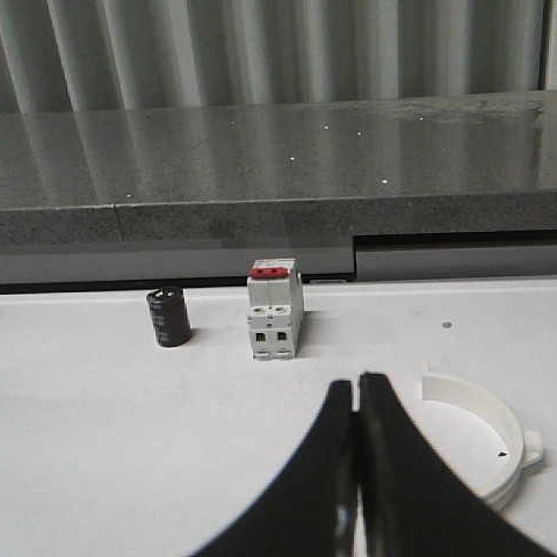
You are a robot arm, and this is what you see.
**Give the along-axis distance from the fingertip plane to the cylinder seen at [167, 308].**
approx. 34.3 cm

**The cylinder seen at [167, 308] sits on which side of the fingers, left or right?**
left

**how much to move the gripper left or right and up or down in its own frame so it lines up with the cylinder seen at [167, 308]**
16.3 cm left, 13.4 cm down

